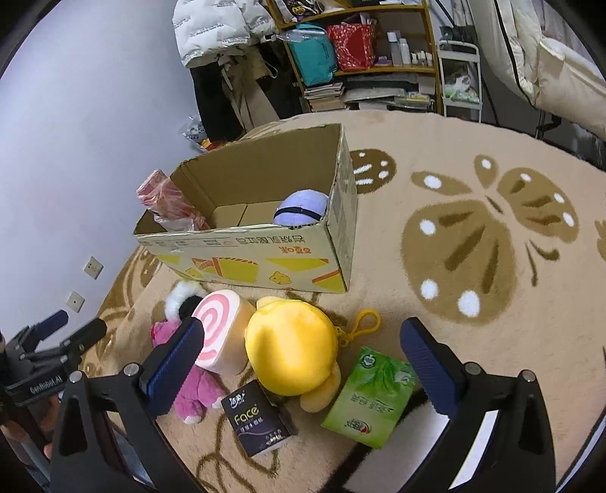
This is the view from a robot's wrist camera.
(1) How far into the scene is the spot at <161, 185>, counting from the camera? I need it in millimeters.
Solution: roughly 243 millimeters
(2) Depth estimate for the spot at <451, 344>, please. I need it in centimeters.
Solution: roughly 16.7 centimeters
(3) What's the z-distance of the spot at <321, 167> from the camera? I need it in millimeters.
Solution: roughly 273 millimeters
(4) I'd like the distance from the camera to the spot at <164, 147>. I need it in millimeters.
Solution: roughly 1004 millimeters
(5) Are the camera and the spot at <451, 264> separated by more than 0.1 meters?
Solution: yes
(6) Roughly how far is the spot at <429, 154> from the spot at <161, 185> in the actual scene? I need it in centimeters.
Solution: roughly 39.7 centimeters
